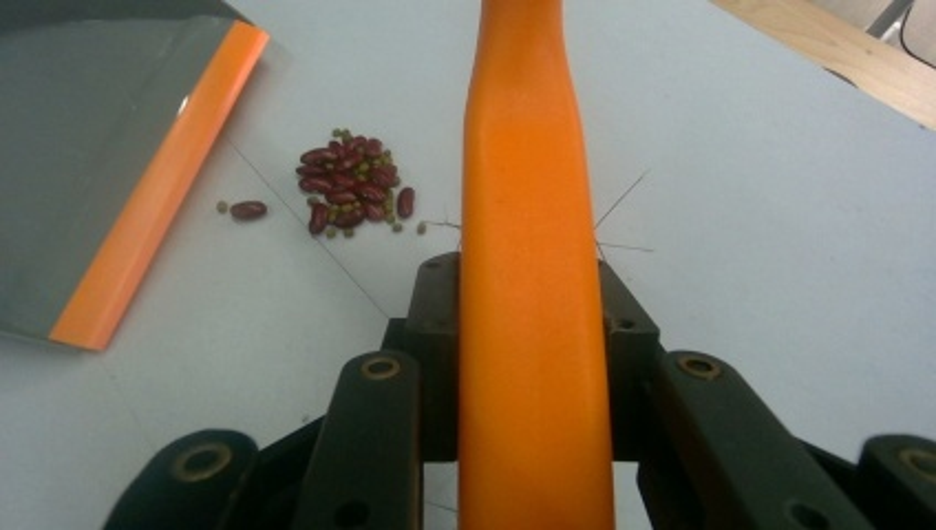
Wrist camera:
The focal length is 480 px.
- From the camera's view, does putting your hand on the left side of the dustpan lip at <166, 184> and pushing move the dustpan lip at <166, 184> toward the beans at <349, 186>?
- Yes
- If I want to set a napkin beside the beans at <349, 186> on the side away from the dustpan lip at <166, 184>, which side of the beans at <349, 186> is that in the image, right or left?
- Right
